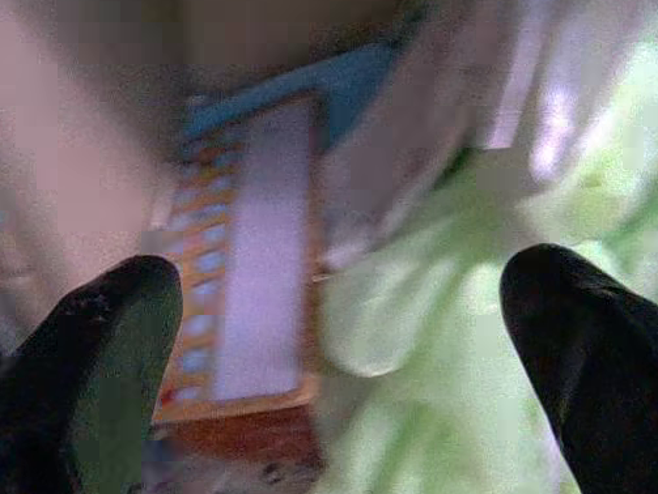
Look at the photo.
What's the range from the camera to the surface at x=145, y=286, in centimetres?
8.3 centimetres
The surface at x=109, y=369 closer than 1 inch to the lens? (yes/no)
No
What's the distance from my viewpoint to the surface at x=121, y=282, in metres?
0.080 metres
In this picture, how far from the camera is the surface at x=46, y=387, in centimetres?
6.0 centimetres
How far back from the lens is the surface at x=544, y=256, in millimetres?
93 millimetres
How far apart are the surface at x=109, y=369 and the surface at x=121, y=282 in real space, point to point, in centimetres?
1.6 centimetres
